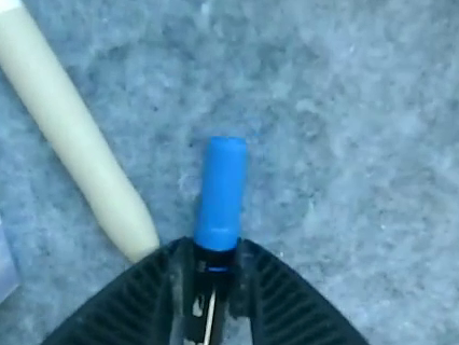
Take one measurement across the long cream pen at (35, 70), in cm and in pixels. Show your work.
True size: about 1.1 cm
Opposite edges: (13, 85), (57, 57)
Apparent size = sqrt((57 - 13)^2 + (85 - 57)^2) = 52 px
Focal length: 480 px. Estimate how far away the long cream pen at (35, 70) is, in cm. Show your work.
Depth = focal length * true size / apparent size = 480 * 1.1 / 52 = 10.2 cm
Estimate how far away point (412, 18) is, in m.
0.10
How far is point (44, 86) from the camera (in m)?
0.10
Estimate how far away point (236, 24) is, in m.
0.11
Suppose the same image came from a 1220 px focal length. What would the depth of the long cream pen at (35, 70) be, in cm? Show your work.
Depth = focal length * true size / apparent size = 1220 * 1.1 / 52 = 25.8 cm
